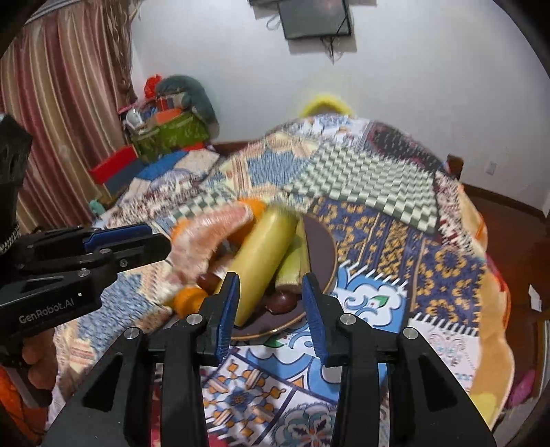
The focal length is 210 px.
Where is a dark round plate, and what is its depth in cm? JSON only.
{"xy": [264, 323], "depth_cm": 17.3}
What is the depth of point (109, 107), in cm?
121.3
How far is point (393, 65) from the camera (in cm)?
78.0
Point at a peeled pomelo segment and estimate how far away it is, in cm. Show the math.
Location: (195, 244)
Edge pixels: (174, 272), (236, 201)
Size in the image = √((236 - 174)² + (272 - 201)²) = 94 px
Actual size ≈ 10.0 cm
Distance = focal length × actual size / size in the image = 210 × 10.0 / 94 = 22.3 cm
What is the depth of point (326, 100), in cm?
113.7
